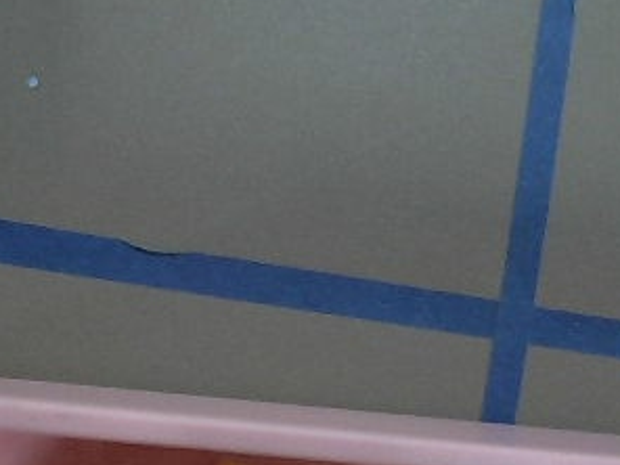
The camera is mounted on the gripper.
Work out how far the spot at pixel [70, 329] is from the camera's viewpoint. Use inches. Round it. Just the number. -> 9
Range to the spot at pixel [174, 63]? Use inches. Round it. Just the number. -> 9
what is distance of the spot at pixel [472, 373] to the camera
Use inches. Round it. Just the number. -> 10
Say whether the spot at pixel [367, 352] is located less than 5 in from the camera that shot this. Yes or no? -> no
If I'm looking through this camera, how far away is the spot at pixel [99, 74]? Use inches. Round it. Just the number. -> 9
